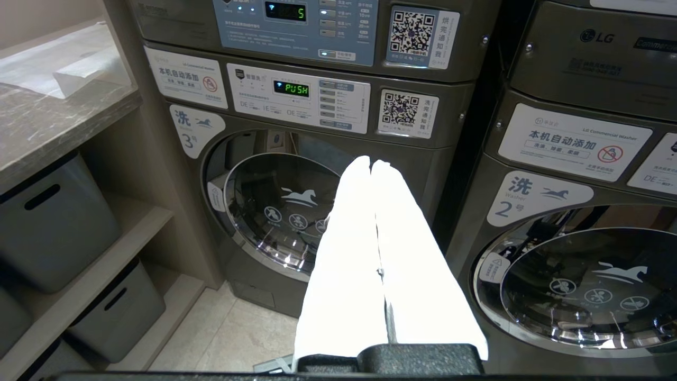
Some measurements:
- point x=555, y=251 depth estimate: 732 millimeters
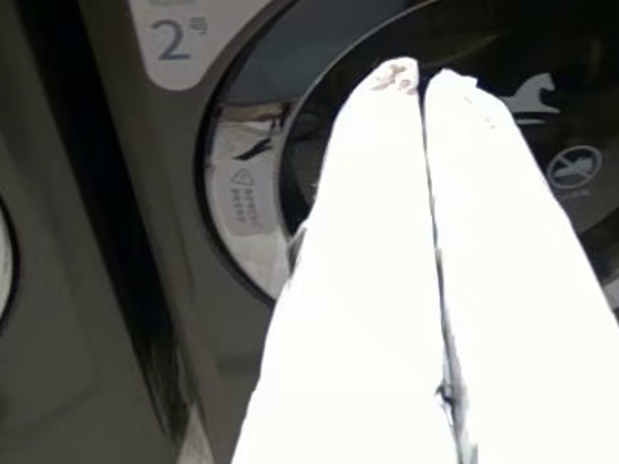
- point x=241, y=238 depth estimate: 958 millimeters
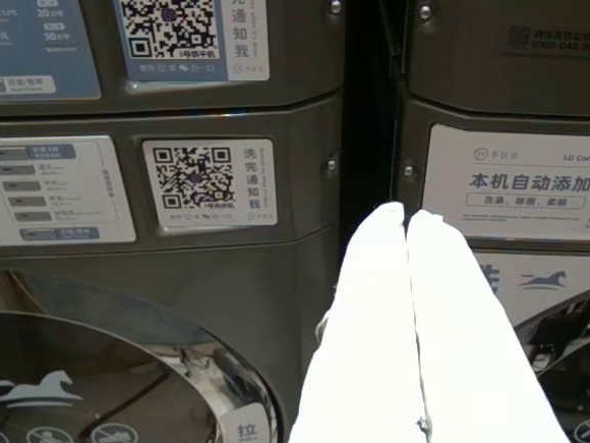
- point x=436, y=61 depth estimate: 486 millimeters
